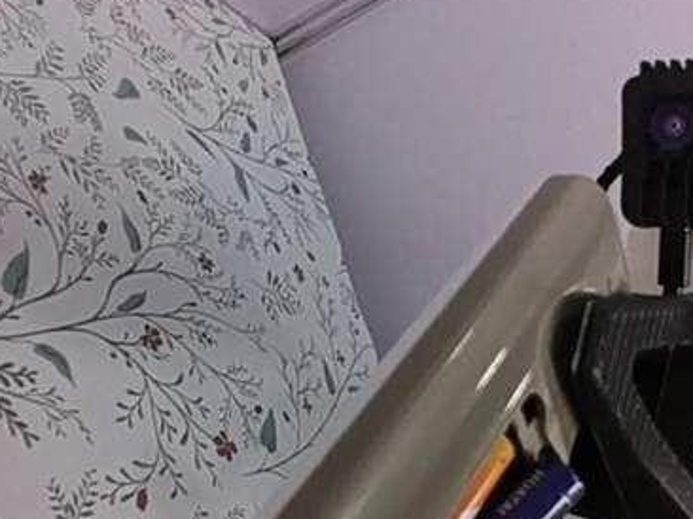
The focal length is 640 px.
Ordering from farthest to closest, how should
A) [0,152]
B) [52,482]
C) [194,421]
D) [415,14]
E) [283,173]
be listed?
1. [415,14]
2. [283,173]
3. [194,421]
4. [0,152]
5. [52,482]

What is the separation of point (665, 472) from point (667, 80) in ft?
0.395

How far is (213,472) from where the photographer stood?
13.45 inches

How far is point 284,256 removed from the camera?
1.758 feet

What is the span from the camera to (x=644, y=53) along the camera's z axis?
605 millimetres

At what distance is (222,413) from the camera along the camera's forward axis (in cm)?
37.3

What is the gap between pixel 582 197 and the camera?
123 millimetres

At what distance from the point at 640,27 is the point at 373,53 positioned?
1.007 feet

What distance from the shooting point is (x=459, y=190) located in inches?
26.41

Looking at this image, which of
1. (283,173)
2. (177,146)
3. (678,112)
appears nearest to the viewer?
(678,112)

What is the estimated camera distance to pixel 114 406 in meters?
0.300

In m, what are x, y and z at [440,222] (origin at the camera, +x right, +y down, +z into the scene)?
(0.098, -0.039, 0.674)

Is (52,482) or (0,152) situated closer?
(52,482)

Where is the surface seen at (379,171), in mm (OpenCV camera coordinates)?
(36, -98, 716)

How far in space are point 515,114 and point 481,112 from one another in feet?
0.123

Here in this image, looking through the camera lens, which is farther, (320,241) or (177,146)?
(320,241)

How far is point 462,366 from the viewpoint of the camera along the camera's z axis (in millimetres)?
95

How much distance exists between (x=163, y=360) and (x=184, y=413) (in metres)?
0.032

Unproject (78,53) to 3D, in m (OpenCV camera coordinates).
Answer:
(-0.177, -0.137, 0.390)

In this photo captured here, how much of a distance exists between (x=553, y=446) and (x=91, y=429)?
0.239m

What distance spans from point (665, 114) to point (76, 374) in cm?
27.0

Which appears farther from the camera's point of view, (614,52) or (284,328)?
(614,52)

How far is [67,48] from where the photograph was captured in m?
0.381
